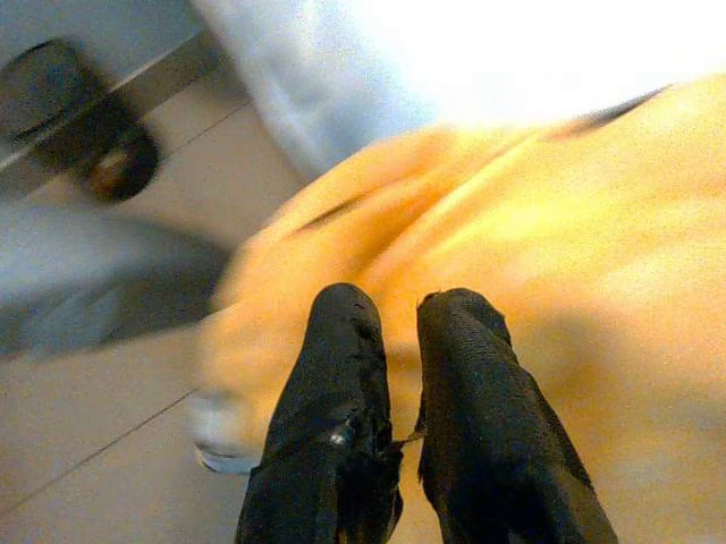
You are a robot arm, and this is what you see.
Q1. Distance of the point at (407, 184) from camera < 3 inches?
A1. no

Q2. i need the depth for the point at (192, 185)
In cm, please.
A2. approximately 93.1 centimeters

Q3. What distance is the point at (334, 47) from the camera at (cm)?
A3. approximately 21.6 centimeters

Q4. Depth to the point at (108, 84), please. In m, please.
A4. approximately 0.986 meters

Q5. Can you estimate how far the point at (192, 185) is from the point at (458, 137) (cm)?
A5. approximately 87.3 centimeters

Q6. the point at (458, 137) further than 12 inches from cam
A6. no

